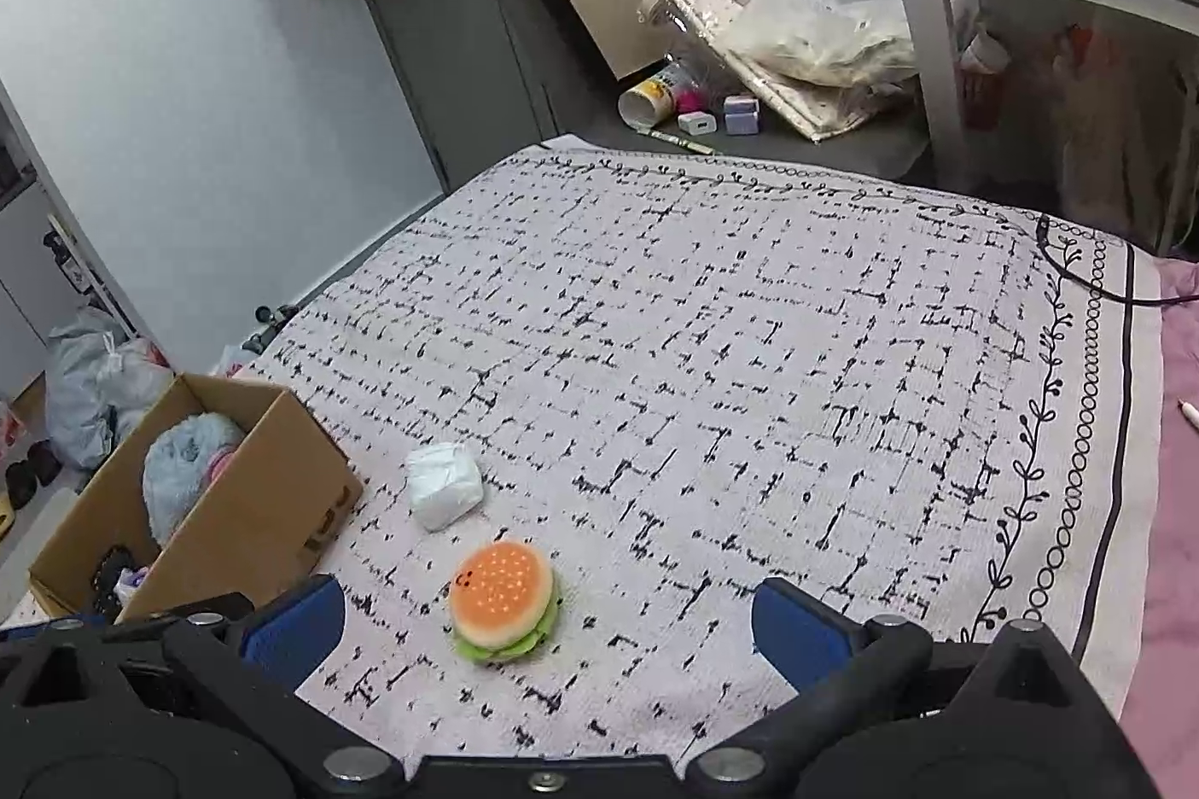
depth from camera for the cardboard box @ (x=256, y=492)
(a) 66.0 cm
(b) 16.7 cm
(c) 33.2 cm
(c)
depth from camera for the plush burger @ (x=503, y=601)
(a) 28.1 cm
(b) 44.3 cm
(a)
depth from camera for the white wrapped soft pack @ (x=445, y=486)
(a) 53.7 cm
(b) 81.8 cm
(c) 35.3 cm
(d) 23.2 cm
(c)
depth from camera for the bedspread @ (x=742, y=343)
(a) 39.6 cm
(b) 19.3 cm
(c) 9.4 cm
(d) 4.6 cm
(a)
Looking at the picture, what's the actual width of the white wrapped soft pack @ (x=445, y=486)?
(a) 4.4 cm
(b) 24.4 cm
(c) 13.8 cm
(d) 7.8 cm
(a)
